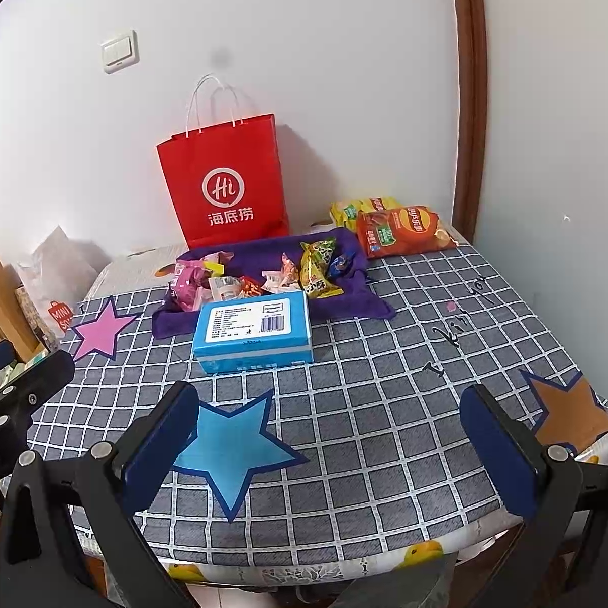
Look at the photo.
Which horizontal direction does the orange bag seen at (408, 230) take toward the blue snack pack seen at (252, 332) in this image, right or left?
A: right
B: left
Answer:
B
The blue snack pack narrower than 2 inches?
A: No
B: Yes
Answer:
A
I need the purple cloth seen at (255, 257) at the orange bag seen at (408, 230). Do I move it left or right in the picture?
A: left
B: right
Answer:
B
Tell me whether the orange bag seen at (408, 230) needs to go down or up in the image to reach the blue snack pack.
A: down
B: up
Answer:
A
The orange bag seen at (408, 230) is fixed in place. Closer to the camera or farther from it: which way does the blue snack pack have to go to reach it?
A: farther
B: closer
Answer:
A
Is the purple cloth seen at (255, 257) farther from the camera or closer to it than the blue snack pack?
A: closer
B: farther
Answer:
B
